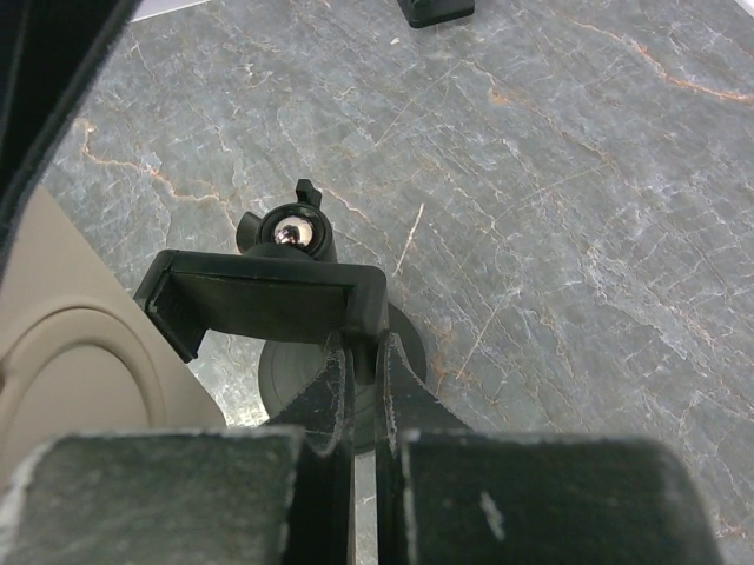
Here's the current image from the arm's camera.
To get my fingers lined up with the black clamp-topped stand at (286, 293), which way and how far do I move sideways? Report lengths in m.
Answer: Approximately 0.025m left.
